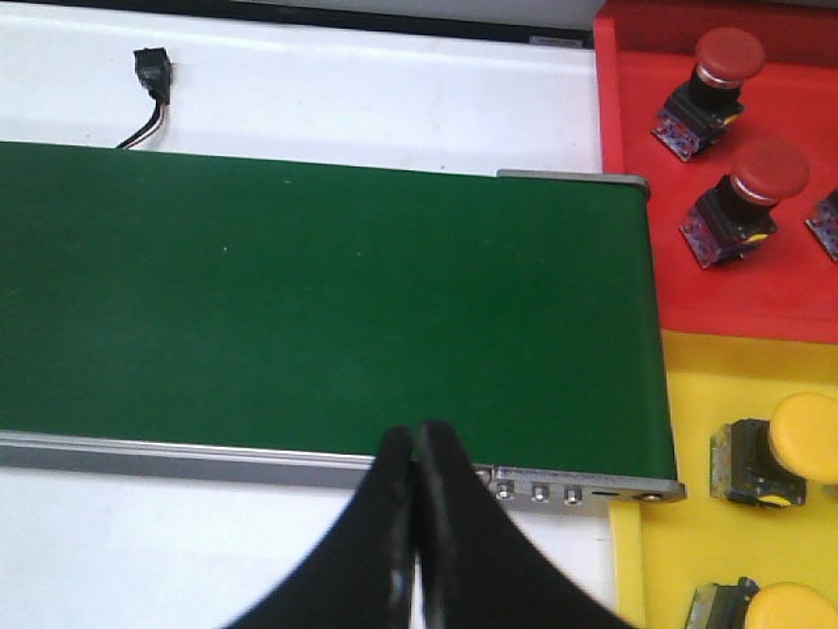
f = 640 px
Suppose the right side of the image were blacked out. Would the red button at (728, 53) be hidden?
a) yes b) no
a
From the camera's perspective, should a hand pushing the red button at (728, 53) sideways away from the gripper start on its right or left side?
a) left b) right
a
